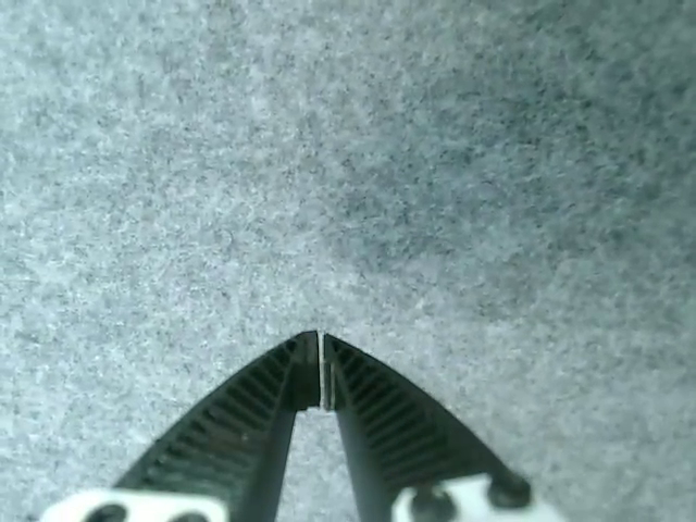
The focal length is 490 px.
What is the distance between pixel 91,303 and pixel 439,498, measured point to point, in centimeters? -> 13 centimeters.
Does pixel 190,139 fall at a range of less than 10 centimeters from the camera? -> Nope.
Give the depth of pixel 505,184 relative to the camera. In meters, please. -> 0.14 meters.
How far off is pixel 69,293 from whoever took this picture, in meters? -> 0.16 meters.
